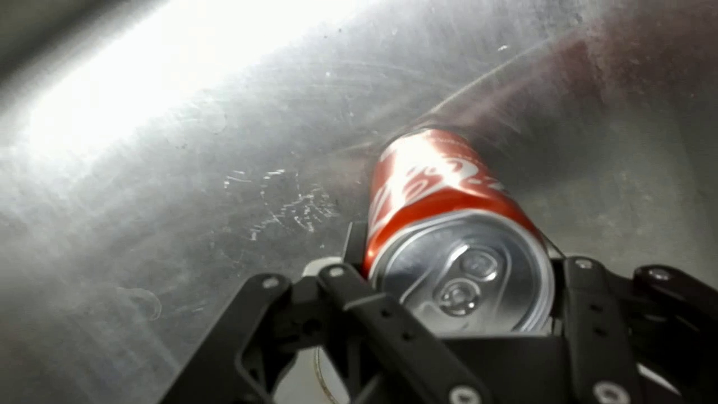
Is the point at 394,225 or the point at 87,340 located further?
the point at 87,340

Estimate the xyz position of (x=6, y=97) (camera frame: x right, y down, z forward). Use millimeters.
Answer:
(-185, -52, 212)

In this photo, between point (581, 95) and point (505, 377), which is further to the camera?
point (581, 95)

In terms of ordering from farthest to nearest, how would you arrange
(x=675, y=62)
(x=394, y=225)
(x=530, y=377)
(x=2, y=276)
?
(x=2, y=276), (x=675, y=62), (x=394, y=225), (x=530, y=377)

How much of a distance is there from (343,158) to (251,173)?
0.051m

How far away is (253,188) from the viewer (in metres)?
0.225

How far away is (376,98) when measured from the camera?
20.5cm

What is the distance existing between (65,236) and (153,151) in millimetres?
79

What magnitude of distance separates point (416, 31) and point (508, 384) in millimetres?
160

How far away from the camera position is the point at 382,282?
133 millimetres

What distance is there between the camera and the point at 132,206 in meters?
0.233

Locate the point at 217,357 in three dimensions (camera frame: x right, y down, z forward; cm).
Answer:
(-3.1, 3.4, 8.7)

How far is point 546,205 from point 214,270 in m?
0.191

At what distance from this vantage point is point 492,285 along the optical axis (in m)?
0.131

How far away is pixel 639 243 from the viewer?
215mm

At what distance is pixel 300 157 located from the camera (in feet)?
0.714

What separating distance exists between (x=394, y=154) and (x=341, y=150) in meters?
0.038

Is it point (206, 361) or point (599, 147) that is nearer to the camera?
point (206, 361)

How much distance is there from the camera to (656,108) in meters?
0.192

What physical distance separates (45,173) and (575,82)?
28.2 centimetres

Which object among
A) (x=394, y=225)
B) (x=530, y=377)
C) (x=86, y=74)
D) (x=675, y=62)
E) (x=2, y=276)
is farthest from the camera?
(x=2, y=276)

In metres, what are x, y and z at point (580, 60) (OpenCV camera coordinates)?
(0.100, -0.063, 0.189)

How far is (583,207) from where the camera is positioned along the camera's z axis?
0.699 feet
